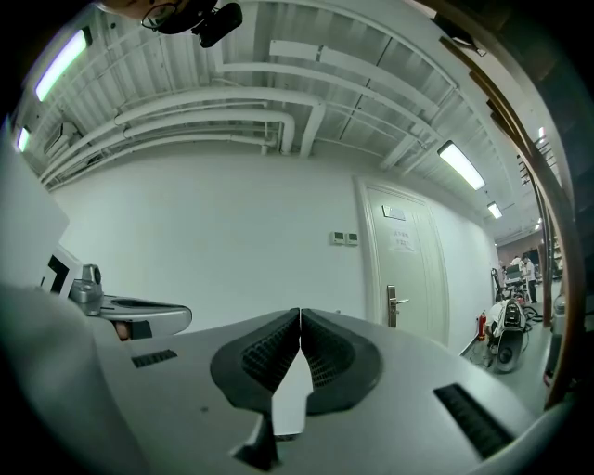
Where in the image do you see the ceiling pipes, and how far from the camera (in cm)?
(232,116), 75.0 cm

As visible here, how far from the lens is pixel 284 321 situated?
3.35 inches

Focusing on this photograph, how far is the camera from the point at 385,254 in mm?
1032

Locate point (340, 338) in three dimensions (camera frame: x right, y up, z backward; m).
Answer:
(0.021, -0.052, -0.063)

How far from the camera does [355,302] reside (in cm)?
85.1

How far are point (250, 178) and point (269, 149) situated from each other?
36.9 cm

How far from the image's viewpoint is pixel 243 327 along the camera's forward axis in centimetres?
6.9

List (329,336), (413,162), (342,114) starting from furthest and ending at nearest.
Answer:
(413,162), (342,114), (329,336)

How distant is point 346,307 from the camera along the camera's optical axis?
82.9 centimetres

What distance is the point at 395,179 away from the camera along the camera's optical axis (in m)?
1.412

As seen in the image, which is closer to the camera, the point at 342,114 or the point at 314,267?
the point at 314,267

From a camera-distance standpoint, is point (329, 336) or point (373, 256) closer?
point (329, 336)

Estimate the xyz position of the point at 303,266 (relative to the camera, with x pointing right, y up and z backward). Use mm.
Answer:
(27, -179, -860)

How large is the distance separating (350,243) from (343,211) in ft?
0.858

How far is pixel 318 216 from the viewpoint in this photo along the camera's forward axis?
0.997 meters

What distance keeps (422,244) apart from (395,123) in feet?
4.180

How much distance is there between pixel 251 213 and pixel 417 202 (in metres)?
1.822

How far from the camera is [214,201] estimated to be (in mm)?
873
